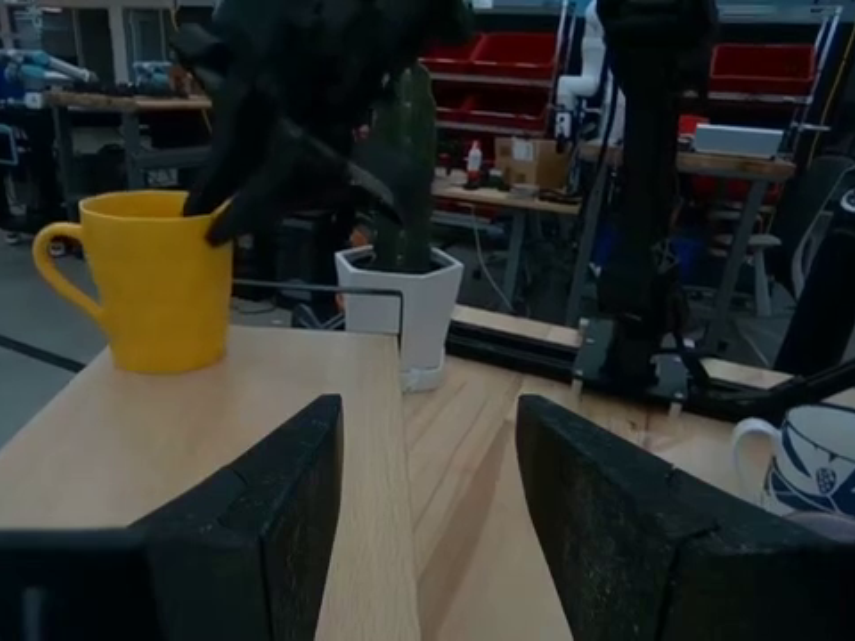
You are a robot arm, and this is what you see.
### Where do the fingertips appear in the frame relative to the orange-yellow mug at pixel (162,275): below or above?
below

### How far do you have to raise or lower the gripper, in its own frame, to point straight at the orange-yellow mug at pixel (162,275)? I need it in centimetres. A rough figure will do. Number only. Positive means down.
3

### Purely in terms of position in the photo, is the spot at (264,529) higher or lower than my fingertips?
lower

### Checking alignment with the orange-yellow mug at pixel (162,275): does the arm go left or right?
left

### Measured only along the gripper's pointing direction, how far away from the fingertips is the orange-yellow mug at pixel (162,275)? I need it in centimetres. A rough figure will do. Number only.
22

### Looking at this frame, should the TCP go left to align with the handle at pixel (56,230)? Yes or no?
yes

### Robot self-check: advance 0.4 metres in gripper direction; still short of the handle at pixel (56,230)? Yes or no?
no

